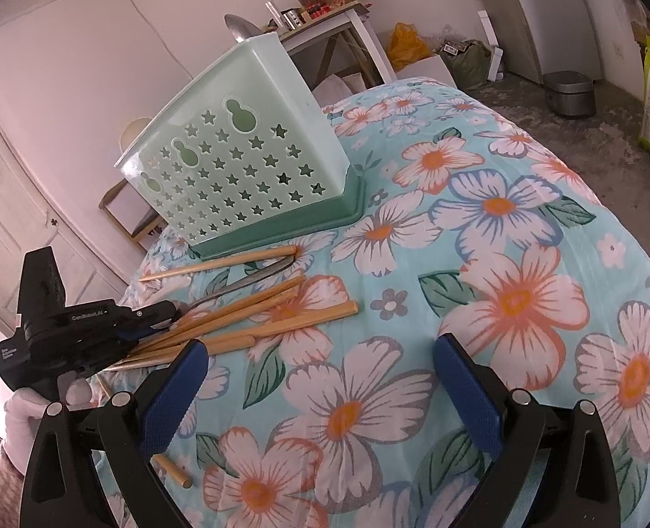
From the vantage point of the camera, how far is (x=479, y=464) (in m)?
0.064

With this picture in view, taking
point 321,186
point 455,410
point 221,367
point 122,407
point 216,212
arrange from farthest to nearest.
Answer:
point 216,212 > point 321,186 > point 221,367 > point 455,410 > point 122,407

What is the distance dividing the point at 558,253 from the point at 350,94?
1.558 m

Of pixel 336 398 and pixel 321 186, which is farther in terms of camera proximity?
pixel 321 186

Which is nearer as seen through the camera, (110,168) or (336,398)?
(336,398)

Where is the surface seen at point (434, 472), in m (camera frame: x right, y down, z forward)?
(0.038, 0.071, 0.070)

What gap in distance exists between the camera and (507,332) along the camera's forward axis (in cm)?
8.9

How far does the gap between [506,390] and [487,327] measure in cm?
3.5

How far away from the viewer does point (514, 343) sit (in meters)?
0.085

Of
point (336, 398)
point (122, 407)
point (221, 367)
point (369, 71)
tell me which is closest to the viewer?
point (122, 407)

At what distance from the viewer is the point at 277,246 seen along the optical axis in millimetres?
222

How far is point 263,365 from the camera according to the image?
5.50 inches

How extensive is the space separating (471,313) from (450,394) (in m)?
0.037

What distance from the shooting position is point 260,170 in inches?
7.17

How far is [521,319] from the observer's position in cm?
8.9

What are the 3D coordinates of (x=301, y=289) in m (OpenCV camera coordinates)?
(-0.014, 0.015, 0.165)

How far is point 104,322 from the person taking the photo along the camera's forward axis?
165 mm

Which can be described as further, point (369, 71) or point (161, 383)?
point (369, 71)

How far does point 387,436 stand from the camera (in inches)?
3.47

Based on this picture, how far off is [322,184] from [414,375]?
0.134 m

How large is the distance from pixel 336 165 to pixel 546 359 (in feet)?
0.555

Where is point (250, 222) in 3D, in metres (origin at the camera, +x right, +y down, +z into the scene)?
(-0.061, -0.035, 0.223)

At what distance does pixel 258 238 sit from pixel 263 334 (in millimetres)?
101
